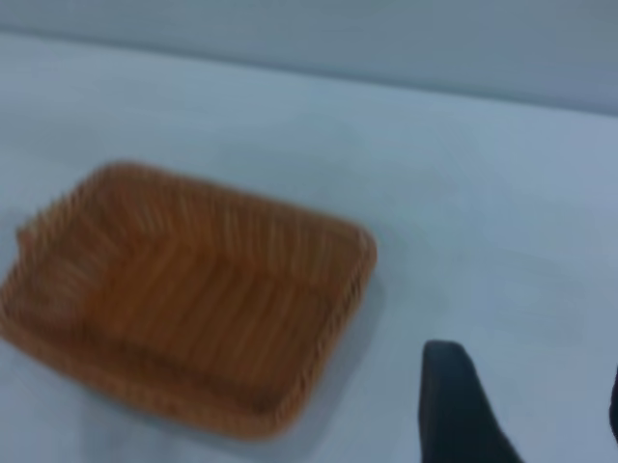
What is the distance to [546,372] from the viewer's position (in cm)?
48.5

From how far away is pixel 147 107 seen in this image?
73.7 cm

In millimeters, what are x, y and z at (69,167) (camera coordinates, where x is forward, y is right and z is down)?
(702, -278, -82)

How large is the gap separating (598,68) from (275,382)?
44.6 cm

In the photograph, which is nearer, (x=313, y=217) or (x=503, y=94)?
(x=313, y=217)

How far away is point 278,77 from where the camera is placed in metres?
0.729

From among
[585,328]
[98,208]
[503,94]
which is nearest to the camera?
[585,328]

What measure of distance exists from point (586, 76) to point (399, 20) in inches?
7.92

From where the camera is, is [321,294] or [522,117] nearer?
[321,294]

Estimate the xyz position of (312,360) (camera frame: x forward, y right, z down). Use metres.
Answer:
(0.423, 0.006, 0.090)

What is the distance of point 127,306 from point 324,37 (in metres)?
0.375

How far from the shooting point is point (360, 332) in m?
0.529

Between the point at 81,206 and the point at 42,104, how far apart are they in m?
0.292

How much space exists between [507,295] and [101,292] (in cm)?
38.3

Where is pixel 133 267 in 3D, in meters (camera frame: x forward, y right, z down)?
(0.590, -0.170, 0.032)

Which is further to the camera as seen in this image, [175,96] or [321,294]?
[175,96]

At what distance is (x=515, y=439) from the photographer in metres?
0.461

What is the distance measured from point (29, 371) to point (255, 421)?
27.3 centimetres

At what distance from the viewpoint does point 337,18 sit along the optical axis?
655 mm

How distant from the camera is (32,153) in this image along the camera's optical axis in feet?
2.378

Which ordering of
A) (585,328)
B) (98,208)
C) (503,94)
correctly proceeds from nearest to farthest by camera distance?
(585,328), (98,208), (503,94)

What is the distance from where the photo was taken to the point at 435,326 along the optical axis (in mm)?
521

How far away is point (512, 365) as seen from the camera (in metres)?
0.492
